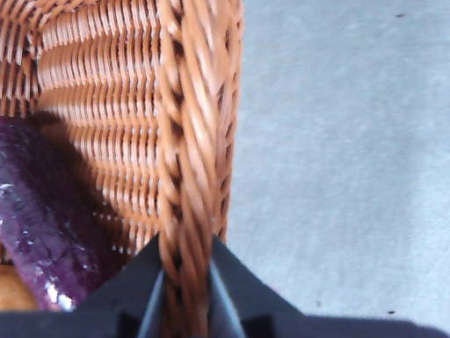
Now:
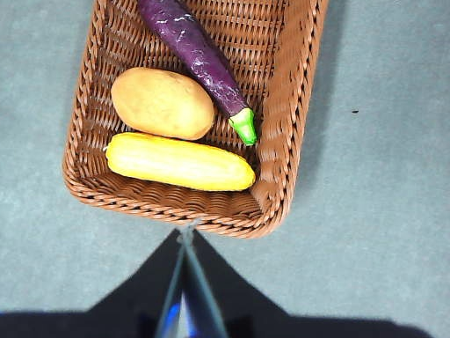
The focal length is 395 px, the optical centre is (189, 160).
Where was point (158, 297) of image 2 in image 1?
on the gripper
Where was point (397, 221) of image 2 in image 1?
out of view
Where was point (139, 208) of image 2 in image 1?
out of view
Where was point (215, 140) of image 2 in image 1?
out of view
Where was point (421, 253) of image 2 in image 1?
out of view
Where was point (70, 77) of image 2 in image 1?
hidden
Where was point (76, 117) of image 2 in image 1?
hidden
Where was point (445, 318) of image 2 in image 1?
out of view
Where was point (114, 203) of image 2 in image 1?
out of view
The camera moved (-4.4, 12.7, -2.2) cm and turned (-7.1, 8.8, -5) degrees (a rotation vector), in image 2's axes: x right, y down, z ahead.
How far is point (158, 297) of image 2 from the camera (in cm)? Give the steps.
Same point in image 1: it moves with the camera, so can't triangulate
Estimated depth ~ 8.5 cm
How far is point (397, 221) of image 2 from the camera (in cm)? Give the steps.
Same point in image 1: out of view, so can't triangulate
Estimated depth ~ 34.5 cm
